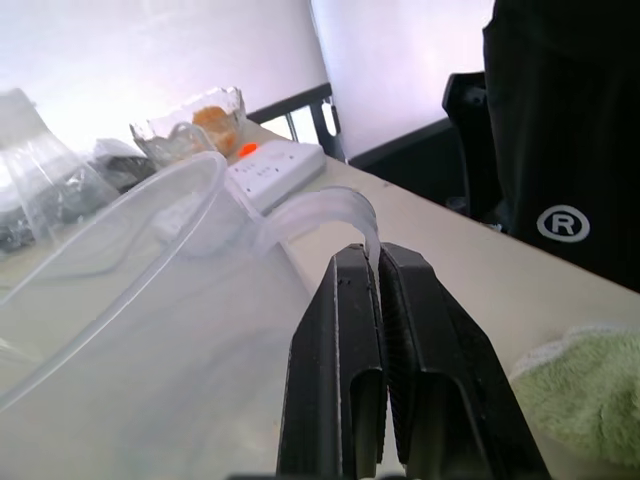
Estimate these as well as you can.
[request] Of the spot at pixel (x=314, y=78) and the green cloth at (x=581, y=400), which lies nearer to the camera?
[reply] The green cloth at (x=581, y=400).
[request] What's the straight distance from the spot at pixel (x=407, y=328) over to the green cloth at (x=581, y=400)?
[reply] 0.128 meters.
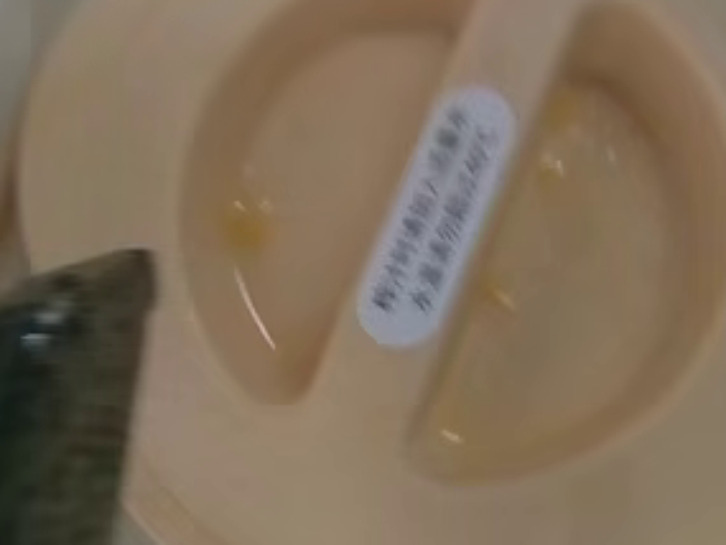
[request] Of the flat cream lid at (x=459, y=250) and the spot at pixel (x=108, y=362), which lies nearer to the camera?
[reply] The spot at pixel (x=108, y=362).
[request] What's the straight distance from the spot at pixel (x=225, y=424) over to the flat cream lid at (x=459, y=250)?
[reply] 0.042 meters.
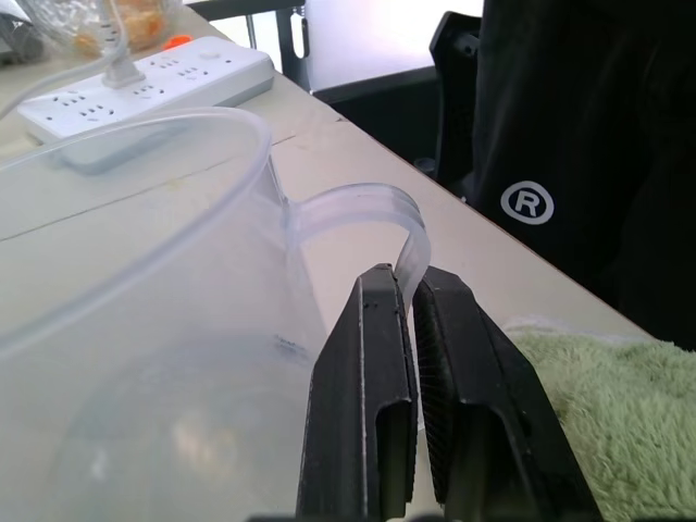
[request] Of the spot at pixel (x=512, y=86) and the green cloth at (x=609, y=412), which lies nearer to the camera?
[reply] The green cloth at (x=609, y=412).
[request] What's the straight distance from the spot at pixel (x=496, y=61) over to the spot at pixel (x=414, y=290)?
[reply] 0.349 meters.
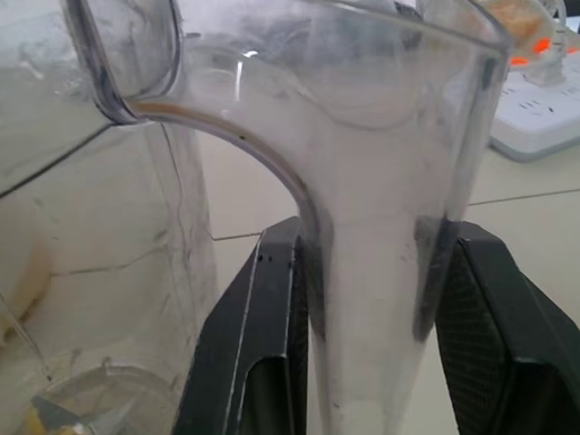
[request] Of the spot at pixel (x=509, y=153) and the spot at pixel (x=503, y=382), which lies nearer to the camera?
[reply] The spot at pixel (x=503, y=382).
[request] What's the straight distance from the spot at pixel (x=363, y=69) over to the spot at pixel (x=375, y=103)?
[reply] 0.009 meters.
